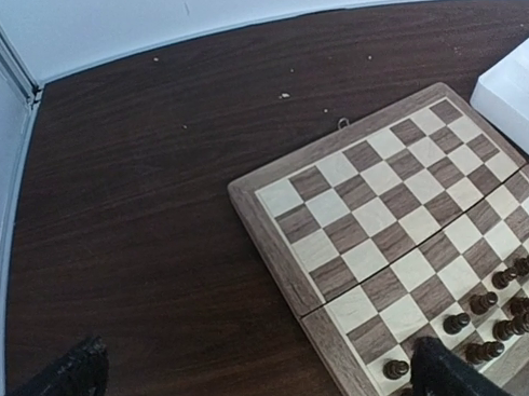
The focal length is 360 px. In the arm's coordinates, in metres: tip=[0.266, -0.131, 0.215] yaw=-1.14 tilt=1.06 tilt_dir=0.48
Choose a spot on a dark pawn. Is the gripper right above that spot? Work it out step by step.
Dark pawn: pixel (455, 324)
Where the gripper would land: (282, 389)
Error right in the image ≈ 0.137 m
Error up in the image ≈ 0.035 m
Image right, in the arm's axes = (cos(yaw), sin(yaw)) = (cos(-1.14), sin(-1.14)) = (0.418, -0.909)
Image up, in the arm's axes = (-sin(yaw), cos(yaw)) = (0.909, 0.418)
Move = error right * image right + error up * image up = 0.137 * (0.418, -0.909) + 0.035 * (0.909, 0.418) = (0.089, -0.110) m
Target = tip + move = (0.266, -0.131) + (0.089, -0.110) = (0.355, -0.241) m
Length of the move = sqrt(0.089^2 + (-0.110)^2) = 0.141 m
Lined up (within 0.02 m)? 0.141 >= 0.02, so no
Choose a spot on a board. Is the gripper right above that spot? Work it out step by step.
Board: pixel (390, 221)
Where the gripper would land: (282, 389)
Error right in the image ≈ 0.099 m
Error up in the image ≈ 0.134 m
Image right, in the arm's axes = (cos(yaw), sin(yaw)) = (cos(-1.14), sin(-1.14)) = (0.418, -0.909)
Image up, in the arm's axes = (-sin(yaw), cos(yaw)) = (0.909, 0.418)
Move = error right * image right + error up * image up = 0.099 * (0.418, -0.909) + 0.134 * (0.909, 0.418) = (0.163, -0.034) m
Target = tip + move = (0.266, -0.131) + (0.163, -0.034) = (0.429, -0.165) m
Length of the move = sqrt(0.163^2 + (-0.034)^2) = 0.167 m
Lined up (within 0.02 m)? 0.167 >= 0.02, so no
